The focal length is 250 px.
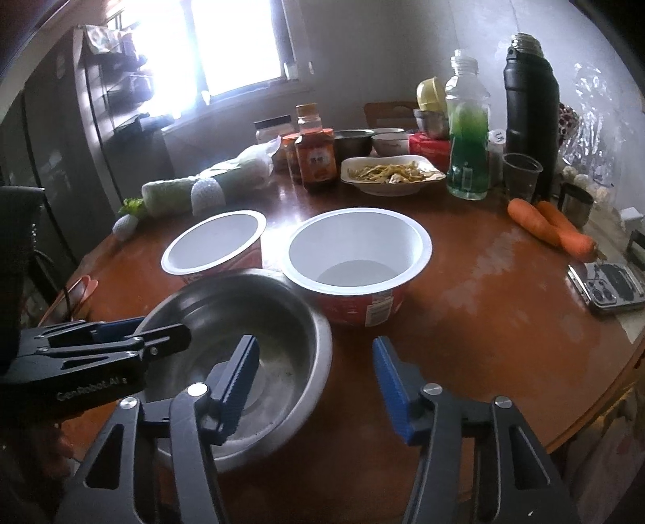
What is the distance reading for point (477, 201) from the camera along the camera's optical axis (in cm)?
30.9

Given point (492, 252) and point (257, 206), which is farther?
point (257, 206)

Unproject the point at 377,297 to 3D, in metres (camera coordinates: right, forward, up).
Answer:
(0.035, 0.144, -0.013)

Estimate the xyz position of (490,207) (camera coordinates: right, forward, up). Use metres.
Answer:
(0.252, 0.291, 0.100)

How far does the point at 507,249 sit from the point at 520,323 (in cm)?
10.8

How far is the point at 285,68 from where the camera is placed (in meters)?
1.039

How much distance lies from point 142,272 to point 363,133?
0.593 metres

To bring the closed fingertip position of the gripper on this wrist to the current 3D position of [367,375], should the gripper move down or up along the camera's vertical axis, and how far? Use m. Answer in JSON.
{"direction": "down", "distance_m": 0.028}

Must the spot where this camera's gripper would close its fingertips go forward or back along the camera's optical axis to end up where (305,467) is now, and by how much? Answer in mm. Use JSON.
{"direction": "back", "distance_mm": 21}

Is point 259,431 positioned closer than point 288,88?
Yes

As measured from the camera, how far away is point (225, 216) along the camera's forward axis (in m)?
0.256

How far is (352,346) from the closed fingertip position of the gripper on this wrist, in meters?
0.047

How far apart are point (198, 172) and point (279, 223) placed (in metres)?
1.290

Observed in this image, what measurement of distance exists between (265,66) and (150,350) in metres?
1.596

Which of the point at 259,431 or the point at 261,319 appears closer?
the point at 259,431

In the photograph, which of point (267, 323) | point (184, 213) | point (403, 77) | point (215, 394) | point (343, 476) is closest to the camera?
point (215, 394)

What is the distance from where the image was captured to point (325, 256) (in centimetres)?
21.9

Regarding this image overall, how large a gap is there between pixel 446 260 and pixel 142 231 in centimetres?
57.0

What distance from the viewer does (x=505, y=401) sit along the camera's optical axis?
60 millimetres

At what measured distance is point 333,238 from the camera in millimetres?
216

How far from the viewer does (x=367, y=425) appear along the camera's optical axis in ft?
0.404

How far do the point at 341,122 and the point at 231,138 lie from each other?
25.26 inches

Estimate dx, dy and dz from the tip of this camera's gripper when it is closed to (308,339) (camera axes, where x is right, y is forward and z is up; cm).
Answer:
(-0.7, 1.2, -0.1)

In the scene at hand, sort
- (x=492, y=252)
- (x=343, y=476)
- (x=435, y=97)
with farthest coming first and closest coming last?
1. (x=435, y=97)
2. (x=492, y=252)
3. (x=343, y=476)

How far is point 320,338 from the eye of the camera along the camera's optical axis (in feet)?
0.414

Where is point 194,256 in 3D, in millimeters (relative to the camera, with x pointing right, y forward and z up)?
(-135, 246, 21)

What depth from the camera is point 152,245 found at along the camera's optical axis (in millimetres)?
372
